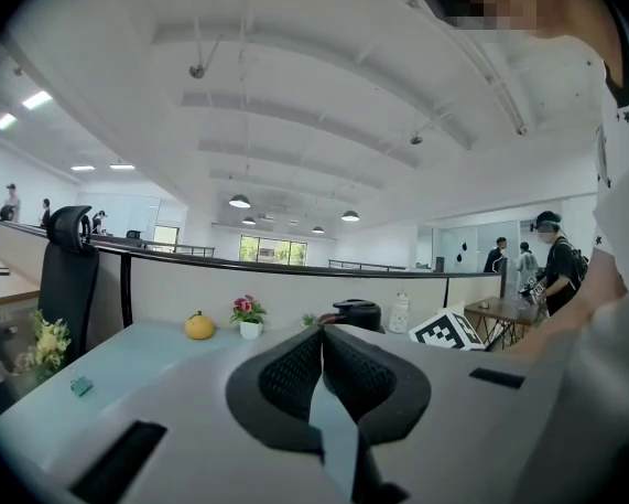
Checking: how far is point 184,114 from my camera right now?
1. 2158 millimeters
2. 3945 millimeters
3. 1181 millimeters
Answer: 1
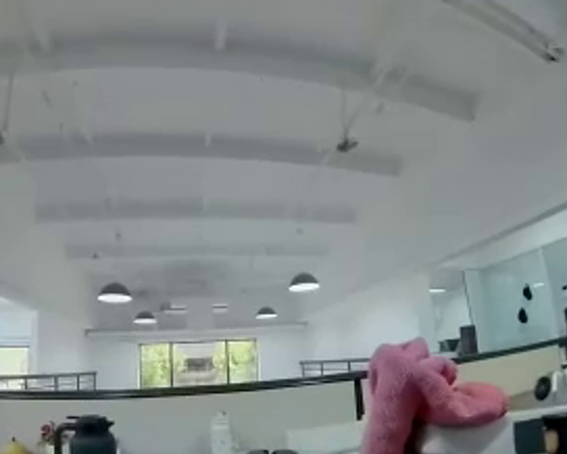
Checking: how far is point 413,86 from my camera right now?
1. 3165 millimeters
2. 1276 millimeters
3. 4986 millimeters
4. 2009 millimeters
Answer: 1
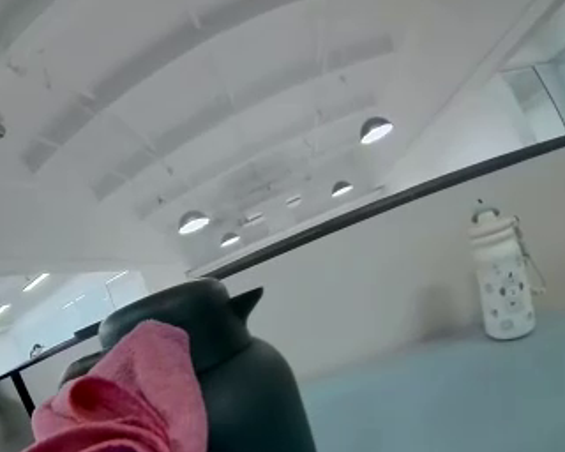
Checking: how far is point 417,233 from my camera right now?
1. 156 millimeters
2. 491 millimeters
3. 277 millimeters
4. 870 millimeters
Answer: 2
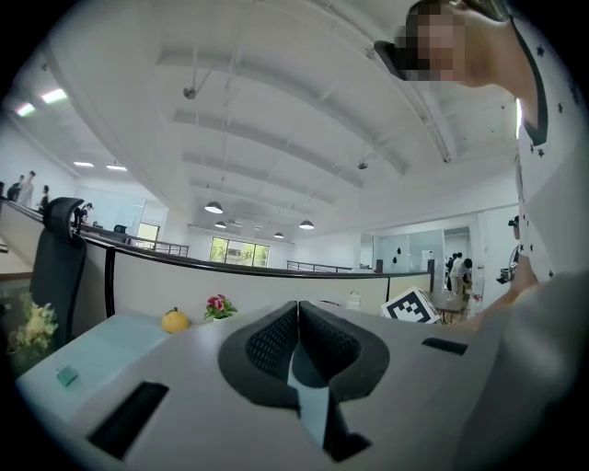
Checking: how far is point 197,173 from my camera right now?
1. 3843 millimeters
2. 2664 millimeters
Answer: 1
